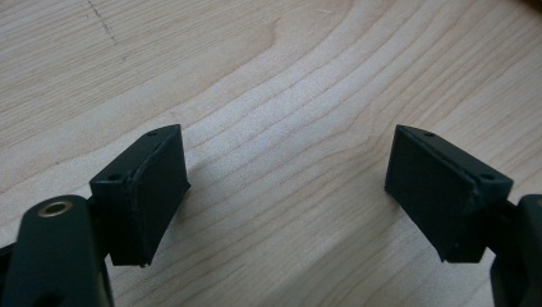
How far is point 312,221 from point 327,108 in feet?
0.162

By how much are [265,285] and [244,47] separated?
10.3 cm

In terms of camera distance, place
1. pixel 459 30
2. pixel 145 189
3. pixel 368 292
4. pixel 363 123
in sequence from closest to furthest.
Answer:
pixel 145 189, pixel 368 292, pixel 363 123, pixel 459 30

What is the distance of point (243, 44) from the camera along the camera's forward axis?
5.25 inches

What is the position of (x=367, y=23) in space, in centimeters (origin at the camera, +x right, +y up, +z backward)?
(4.9, 6.7, -14.1)

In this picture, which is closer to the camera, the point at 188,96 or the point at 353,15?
the point at 188,96

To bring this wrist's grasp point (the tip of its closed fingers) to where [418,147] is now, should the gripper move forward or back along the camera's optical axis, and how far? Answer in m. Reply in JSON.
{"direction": "back", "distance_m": 0.027}

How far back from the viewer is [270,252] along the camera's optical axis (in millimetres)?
96

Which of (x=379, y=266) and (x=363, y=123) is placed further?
(x=363, y=123)

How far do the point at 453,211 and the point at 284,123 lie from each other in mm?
68

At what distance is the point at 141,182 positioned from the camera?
2.66 inches

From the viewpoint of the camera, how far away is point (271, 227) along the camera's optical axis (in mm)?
100

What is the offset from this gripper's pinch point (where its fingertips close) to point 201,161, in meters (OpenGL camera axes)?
(-0.032, -0.008, -0.001)

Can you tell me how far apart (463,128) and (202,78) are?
11.6 centimetres

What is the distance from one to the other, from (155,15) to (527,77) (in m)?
0.183

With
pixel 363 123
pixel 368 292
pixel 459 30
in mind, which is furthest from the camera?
pixel 459 30

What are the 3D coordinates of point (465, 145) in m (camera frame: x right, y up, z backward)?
(0.081, 0.004, -0.115)

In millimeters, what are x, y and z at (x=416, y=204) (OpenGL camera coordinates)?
(44, -15, -84)

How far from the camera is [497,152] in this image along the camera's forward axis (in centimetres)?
11.4

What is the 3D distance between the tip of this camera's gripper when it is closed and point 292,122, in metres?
0.013

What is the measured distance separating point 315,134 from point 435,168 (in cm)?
4.9

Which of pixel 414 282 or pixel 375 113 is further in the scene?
pixel 375 113

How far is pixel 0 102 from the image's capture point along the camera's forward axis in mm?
116

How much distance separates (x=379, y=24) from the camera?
0.141 meters

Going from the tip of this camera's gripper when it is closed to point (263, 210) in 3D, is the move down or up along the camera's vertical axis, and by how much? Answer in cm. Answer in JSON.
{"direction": "down", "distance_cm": 2.5}

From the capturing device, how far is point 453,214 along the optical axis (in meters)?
0.071

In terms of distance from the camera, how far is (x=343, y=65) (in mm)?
130
